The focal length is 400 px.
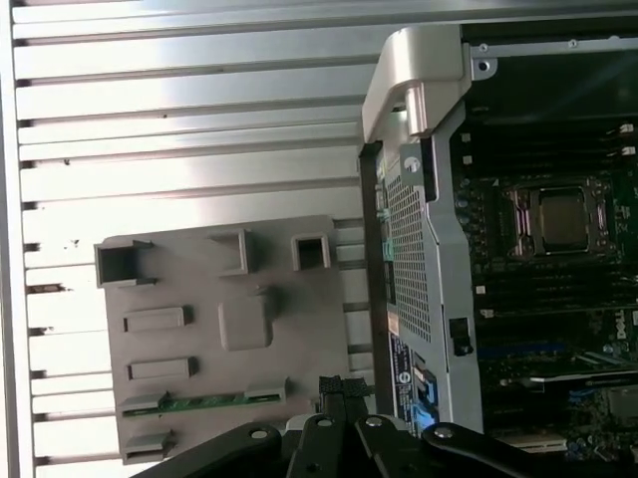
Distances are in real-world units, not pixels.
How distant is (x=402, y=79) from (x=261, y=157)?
7.51 inches

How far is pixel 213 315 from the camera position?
1.198 feet

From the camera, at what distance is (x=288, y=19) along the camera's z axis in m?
0.384

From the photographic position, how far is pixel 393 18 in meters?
0.387

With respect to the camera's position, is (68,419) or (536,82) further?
(68,419)

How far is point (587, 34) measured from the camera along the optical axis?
0.215 meters

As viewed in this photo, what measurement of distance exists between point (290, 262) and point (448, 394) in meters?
0.197

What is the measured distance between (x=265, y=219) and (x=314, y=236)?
0.066 meters

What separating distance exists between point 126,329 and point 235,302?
179 millimetres

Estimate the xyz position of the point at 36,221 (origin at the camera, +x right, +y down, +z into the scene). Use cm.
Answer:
(-26.7, -2.2, 37.2)

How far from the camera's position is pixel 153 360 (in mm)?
358

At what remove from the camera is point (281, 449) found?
105 millimetres

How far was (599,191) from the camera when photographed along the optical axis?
0.358 metres

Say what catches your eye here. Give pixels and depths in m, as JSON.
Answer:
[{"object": "flat grey plastic fixture", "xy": [190, 289], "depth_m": 0.366}, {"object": "square metal-framed processor socket", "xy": [563, 220], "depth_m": 0.356}]

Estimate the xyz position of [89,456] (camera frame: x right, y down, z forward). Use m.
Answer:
(-0.213, 0.199, 0.365)

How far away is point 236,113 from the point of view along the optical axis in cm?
38.0

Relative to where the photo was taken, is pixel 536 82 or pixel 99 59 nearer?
pixel 536 82
